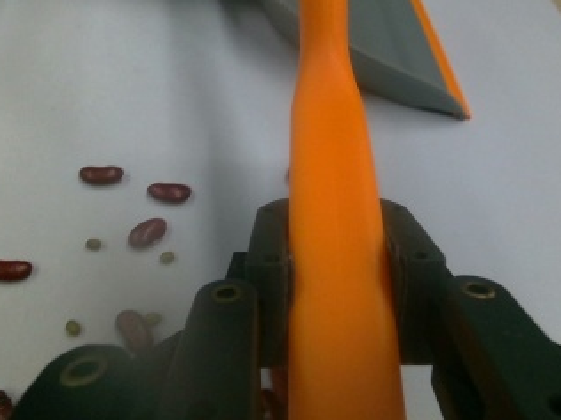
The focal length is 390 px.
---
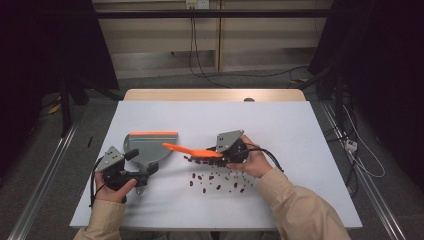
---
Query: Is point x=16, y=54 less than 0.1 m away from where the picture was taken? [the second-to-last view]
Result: No.
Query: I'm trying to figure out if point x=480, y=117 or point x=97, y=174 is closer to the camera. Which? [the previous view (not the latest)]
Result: point x=97, y=174
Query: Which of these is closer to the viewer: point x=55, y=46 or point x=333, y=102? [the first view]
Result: point x=333, y=102
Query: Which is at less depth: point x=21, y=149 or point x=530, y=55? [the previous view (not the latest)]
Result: point x=21, y=149
